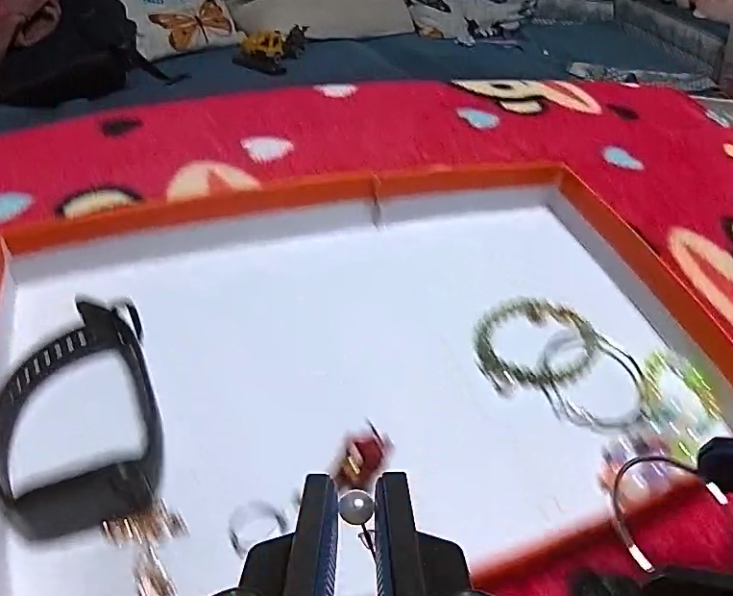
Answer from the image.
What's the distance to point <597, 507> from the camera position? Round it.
Around 19 centimetres.

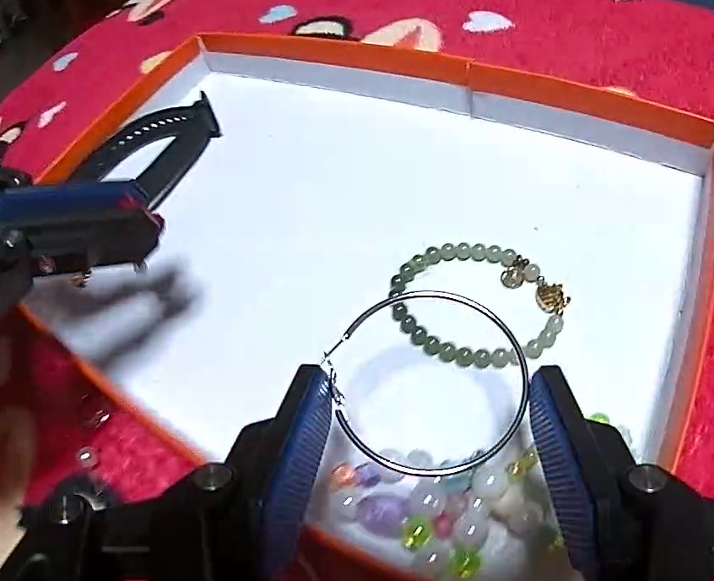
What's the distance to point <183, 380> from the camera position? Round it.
Around 18 centimetres.

